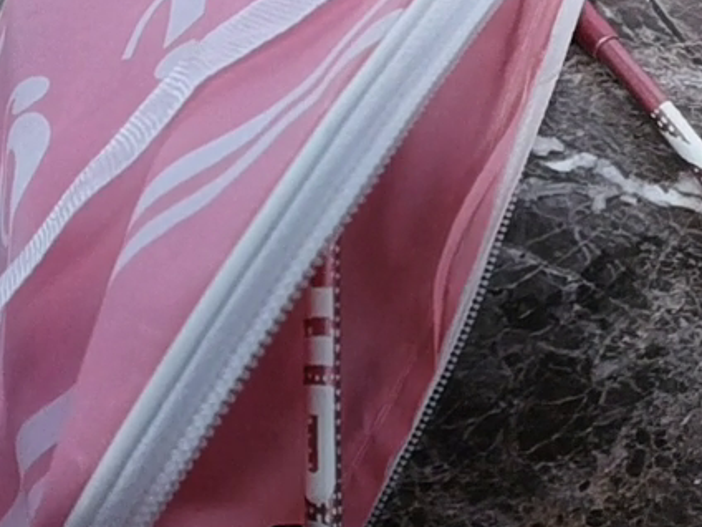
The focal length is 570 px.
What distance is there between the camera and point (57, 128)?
0.468 feet

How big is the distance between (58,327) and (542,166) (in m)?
0.122

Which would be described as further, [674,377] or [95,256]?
[95,256]

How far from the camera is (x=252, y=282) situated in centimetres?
6.6

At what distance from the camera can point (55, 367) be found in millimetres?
126

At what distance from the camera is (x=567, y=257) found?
0.382 feet

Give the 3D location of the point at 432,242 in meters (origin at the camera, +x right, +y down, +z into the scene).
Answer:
(0.017, -0.004, 0.117)

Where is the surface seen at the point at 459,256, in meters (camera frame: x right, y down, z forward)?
(0.022, -0.002, 0.116)

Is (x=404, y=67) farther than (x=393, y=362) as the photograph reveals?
No

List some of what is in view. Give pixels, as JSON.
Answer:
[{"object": "cover", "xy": [192, 145]}]

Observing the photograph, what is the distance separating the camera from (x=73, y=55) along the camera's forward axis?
0.148 meters

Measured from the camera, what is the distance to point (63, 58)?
0.486ft

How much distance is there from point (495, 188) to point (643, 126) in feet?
0.141

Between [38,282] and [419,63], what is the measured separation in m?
0.110

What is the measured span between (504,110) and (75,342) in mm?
113

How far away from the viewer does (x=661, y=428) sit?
10.2cm

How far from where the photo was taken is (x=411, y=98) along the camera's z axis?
76 millimetres

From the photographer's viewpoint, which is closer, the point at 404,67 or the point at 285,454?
the point at 404,67
